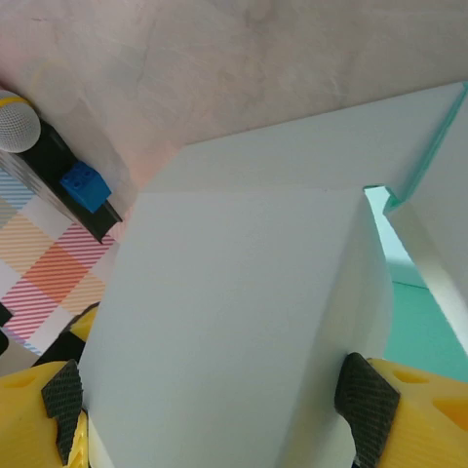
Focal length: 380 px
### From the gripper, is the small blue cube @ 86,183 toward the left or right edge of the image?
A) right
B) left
B)

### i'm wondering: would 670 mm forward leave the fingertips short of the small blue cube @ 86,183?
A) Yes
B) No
B)

